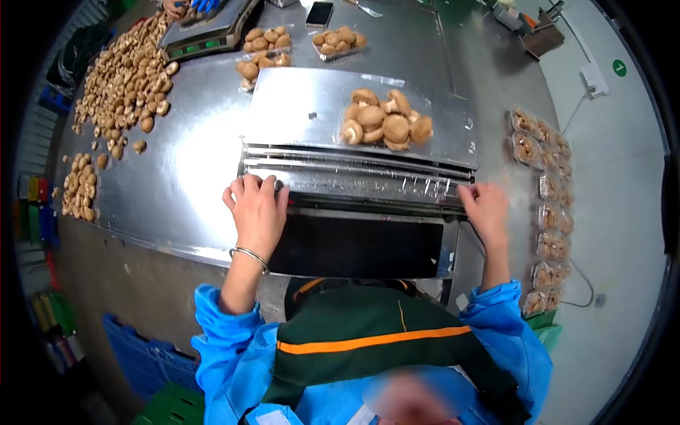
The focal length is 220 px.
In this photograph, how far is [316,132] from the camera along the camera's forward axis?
38.5 centimetres

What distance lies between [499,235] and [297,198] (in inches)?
14.71

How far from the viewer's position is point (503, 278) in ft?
0.98

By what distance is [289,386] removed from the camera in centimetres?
14.2

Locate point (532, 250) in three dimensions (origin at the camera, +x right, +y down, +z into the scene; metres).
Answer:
(0.798, 0.192, 0.674)

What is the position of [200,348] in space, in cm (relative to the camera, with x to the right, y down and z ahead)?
(-21.0, 20.4, 20.8)

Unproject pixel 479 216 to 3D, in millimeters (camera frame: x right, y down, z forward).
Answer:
(226, 18, 326)

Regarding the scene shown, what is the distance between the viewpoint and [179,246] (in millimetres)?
485

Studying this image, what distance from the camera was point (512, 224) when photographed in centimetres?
67.8

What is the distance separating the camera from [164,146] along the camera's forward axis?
0.51 metres

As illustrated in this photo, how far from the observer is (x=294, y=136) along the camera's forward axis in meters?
0.38

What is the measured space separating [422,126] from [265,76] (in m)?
0.33

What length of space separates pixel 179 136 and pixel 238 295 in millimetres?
581

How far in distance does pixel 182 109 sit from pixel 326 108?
53.8 centimetres

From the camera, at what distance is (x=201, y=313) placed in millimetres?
224

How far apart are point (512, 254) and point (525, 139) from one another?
1.470ft

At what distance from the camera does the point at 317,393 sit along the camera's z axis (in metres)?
0.14

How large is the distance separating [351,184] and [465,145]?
107.2 cm
